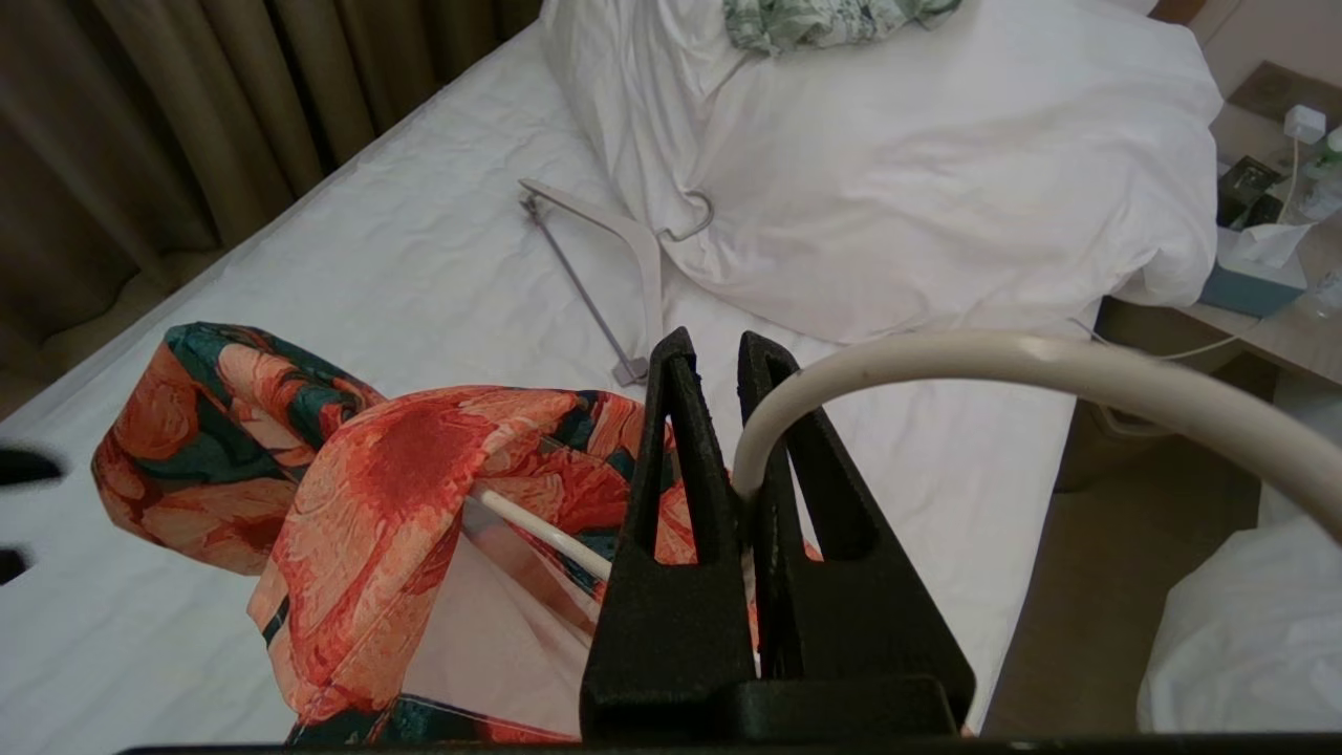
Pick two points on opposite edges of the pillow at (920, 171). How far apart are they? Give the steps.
Real span ≈ 93.4 cm
Edge pixels: (607, 171), (1215, 171)
Span in pixels = 1215 − 607 = 608 px
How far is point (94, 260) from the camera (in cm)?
146.0
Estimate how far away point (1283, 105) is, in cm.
131.1
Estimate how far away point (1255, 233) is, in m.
1.21
